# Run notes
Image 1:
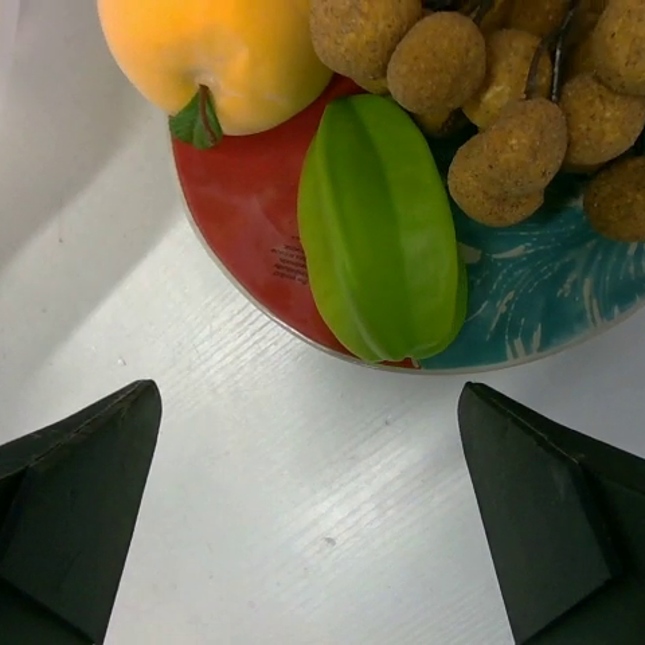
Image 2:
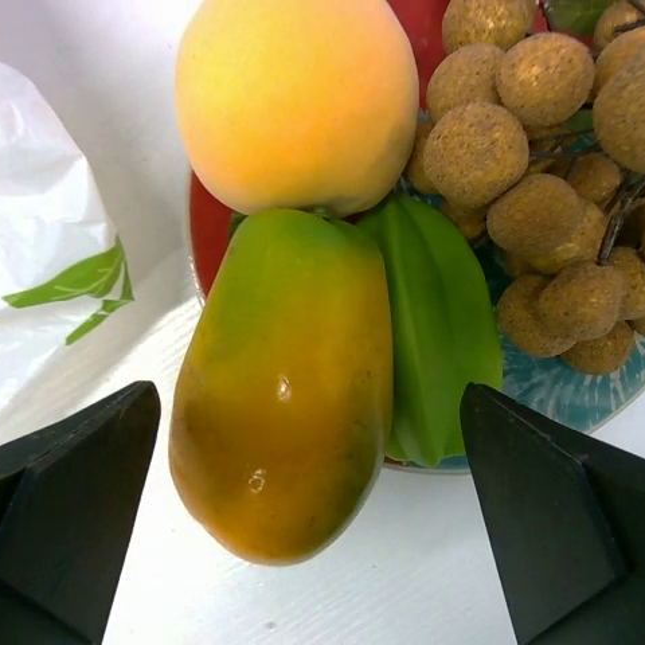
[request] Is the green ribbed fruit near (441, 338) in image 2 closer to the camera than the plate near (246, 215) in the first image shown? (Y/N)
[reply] Y
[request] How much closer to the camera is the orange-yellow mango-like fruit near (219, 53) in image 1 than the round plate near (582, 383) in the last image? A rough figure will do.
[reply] 7 centimeters
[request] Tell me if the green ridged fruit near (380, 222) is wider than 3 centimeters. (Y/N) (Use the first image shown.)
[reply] Y
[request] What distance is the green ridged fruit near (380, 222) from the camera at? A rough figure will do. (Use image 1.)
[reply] 15 centimeters
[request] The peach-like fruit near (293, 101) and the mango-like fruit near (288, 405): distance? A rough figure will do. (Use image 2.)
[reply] 7 centimeters
